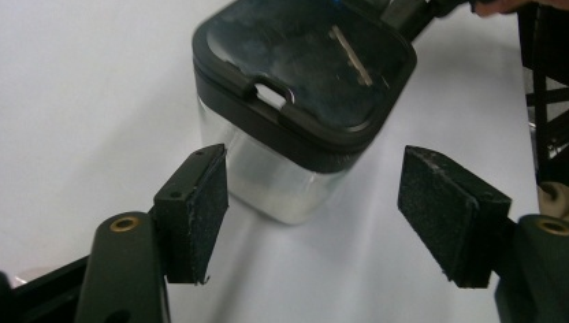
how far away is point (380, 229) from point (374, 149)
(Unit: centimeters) About 5.5 cm, straight-line.
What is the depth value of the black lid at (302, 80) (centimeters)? Maybe 10.8 cm.
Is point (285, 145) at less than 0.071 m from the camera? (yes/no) no
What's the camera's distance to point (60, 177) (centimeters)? Close to 15.5 cm.
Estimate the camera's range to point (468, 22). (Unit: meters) Estimated at 0.298 m.
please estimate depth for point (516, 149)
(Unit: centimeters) Maybe 22.6 cm.
